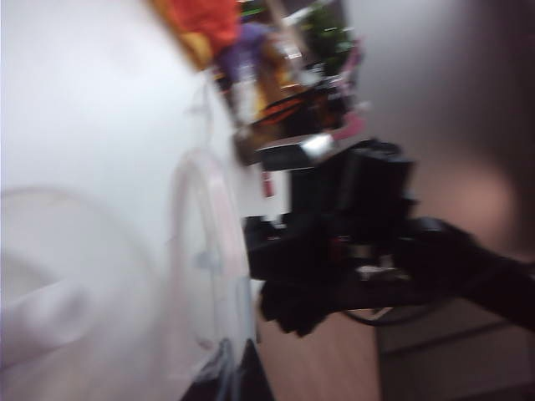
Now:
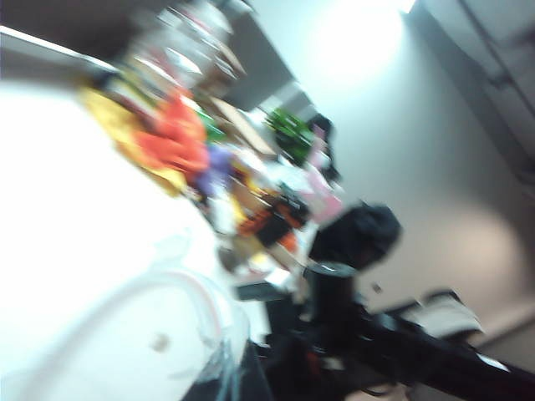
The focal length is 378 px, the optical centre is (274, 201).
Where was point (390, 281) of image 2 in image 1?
hidden
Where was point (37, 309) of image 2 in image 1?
[28, 137]
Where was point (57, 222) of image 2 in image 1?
[59, 48]
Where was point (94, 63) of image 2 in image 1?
out of view
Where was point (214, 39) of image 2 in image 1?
out of view
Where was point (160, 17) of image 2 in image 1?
out of view
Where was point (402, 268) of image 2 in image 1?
hidden
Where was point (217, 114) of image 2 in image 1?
out of view
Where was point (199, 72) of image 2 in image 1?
out of view
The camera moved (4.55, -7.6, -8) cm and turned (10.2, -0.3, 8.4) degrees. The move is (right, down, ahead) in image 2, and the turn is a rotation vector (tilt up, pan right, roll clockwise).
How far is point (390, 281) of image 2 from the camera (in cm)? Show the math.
In image 1: hidden, so can't triangulate
Estimated depth: about 409.0 cm
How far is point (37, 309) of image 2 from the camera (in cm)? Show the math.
In image 1: (28, 137)
Lens distortion: small
Corrected for the turn = (28, 137) rotated by (-10.2, 0.3, -8.4) degrees = (30, 241)
Disparity in y = 241 - 309 = -68 px
Pixels from centre = 241 - 201 = 40 px
Depth = (focal length * move down - pixels from centre * move ahead) / disparity = (378 * (-7.6) - 40 * (-8)) / (-68) = (-2872.8 - (-320)) / (-68) = -2552.8 / (-68) = 37.5 cm
